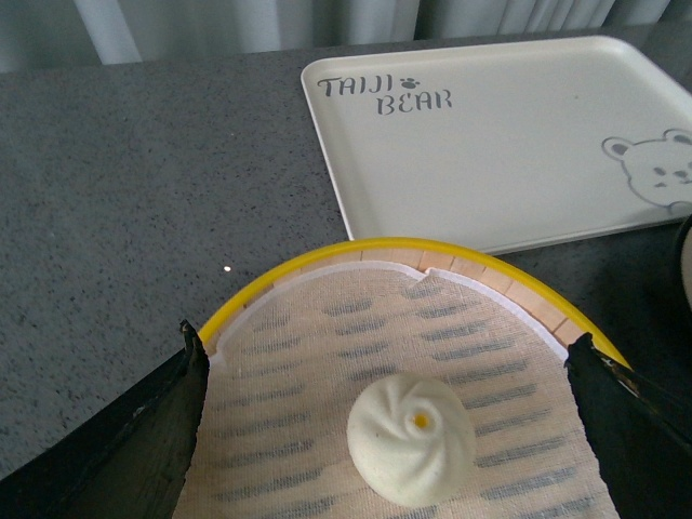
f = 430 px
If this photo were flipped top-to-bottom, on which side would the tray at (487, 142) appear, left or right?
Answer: right
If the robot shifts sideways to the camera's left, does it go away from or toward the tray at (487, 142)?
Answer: away from
